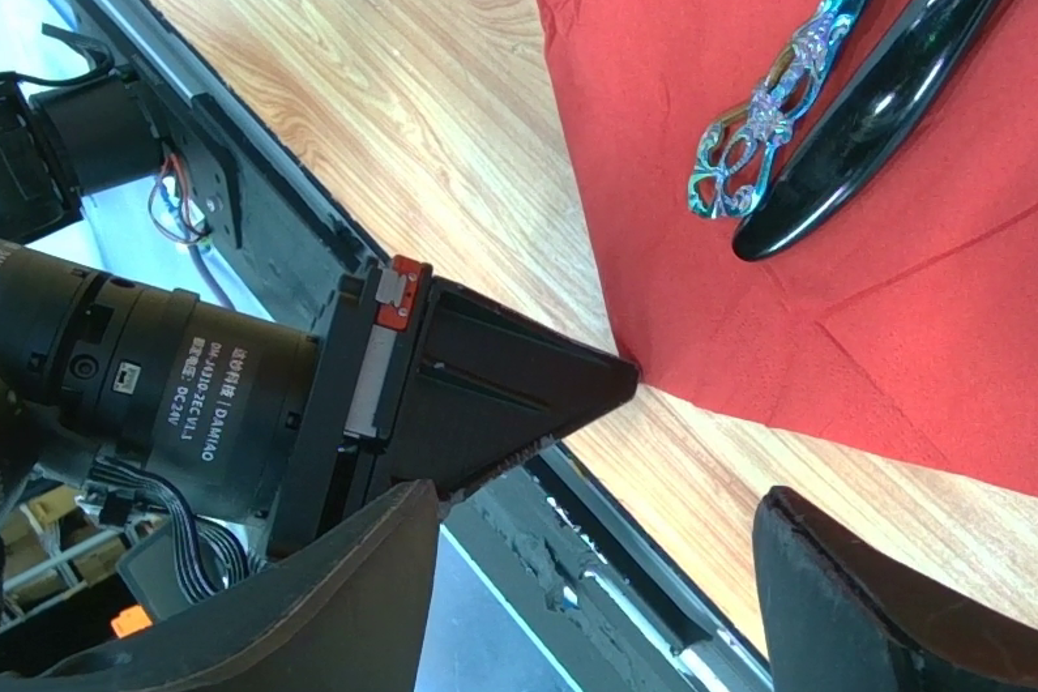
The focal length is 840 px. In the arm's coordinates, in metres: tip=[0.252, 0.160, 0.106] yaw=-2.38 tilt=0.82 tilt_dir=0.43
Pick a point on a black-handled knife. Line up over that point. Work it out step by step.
Black-handled knife: at (880, 103)
Where the gripper would land: (873, 305)
Gap right in the image ≈ -0.004 m
Gap up in the image ≈ 0.049 m
Image right, in the arm's axes = (cos(yaw), sin(yaw)) = (cos(-2.38), sin(-2.38)) = (-0.724, -0.690)
Image up, in the arm's axes = (-sin(yaw), cos(yaw)) = (0.690, -0.724)
Move = gap right × image right + gap up × image up = -0.004 × (-0.724, -0.690) + 0.049 × (0.690, -0.724) = (0.037, -0.033) m
New position = tip + move = (0.252, 0.160) + (0.037, -0.033) = (0.289, 0.127) m
Length of the move = √(0.037² + (-0.033)²) = 0.050 m
Lined up before moving (within 0.02 m)? 0.050 ≥ 0.02, so no
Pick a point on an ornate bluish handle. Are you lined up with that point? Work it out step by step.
Ornate bluish handle: at (746, 136)
Where the gripper would land: (873, 305)
Gap right in the image ≈ -0.038 m
Gap up in the image ≈ 0.034 m
Image right, in the arm's axes = (cos(yaw), sin(yaw)) = (cos(-2.38), sin(-2.38)) = (-0.724, -0.690)
Image up, in the arm's axes = (-sin(yaw), cos(yaw)) = (0.690, -0.724)
Move = gap right × image right + gap up × image up = -0.038 × (-0.724, -0.690) + 0.034 × (0.690, -0.724) = (0.051, 0.002) m
New position = tip + move = (0.252, 0.160) + (0.051, 0.002) = (0.303, 0.162) m
Length of the move = √(0.051² + 0.002²) = 0.051 m
Lined up (within 0.02 m)? 0.051 ≥ 0.02, so no
